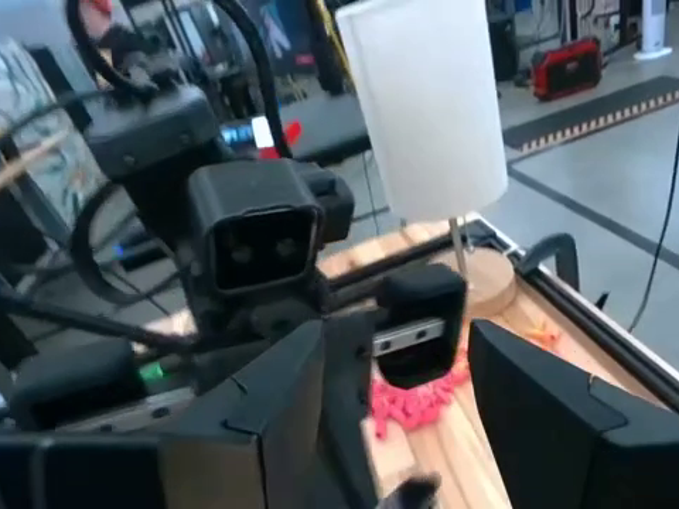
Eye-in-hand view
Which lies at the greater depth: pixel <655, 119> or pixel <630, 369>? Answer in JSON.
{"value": "pixel <655, 119>"}
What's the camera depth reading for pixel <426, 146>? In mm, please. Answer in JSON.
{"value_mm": 508}
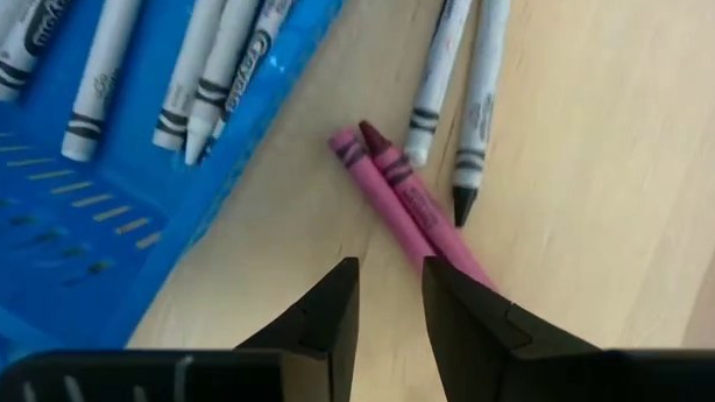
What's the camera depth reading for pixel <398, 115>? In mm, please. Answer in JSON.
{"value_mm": 123}
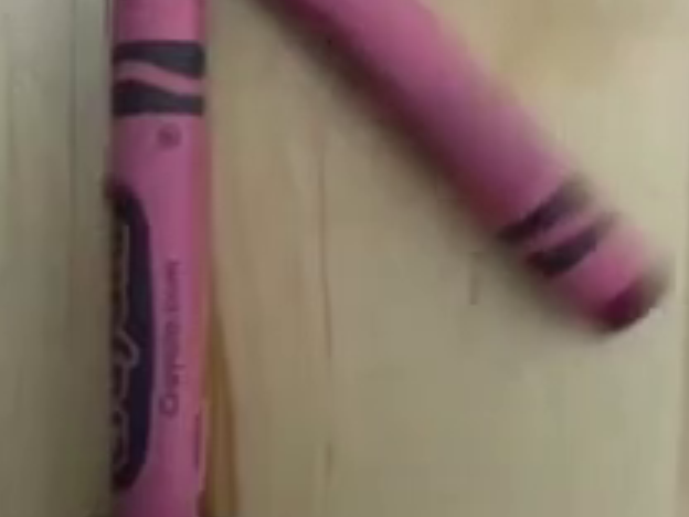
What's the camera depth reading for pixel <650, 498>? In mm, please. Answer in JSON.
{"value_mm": 112}
